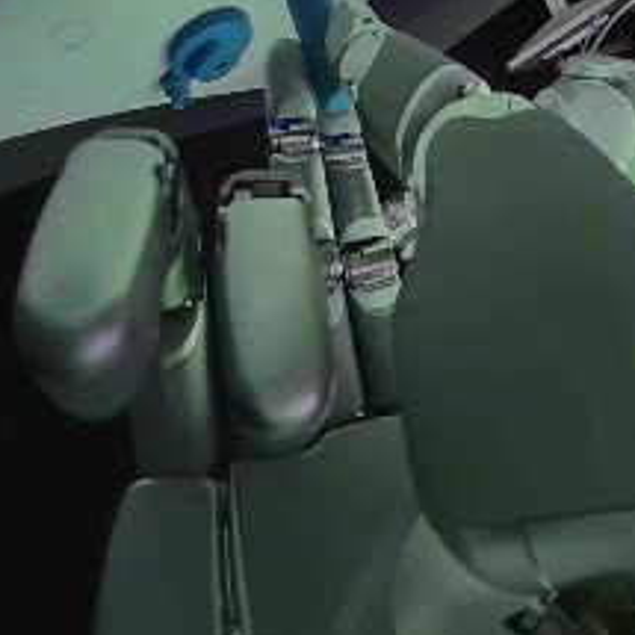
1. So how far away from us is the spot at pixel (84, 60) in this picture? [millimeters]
About 206 mm
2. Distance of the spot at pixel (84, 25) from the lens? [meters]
About 0.180 m
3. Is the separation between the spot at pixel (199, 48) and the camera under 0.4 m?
Yes
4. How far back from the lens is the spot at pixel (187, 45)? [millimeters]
About 236 mm
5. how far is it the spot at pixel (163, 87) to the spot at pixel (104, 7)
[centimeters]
About 9.4 cm
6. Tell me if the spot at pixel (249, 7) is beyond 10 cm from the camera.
Yes
